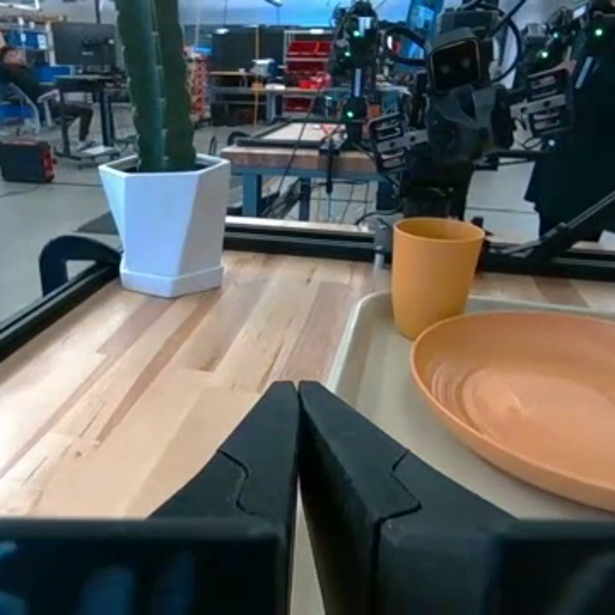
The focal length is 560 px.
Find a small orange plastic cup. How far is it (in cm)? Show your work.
Position in the image: (438, 241)
Edges: (391, 277), (472, 280)
Apparent span = sqrt((472 - 391)**2 + (280 - 277)**2) = 81 px
Real span ~ 6.9 cm
Distance = focal length * real span / apparent span = 560 * 6.9 / 81 = 47.7 cm
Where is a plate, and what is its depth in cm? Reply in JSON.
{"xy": [600, 409], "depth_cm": 40.8}
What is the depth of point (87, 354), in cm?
49.9
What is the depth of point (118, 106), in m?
5.560
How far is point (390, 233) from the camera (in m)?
0.750
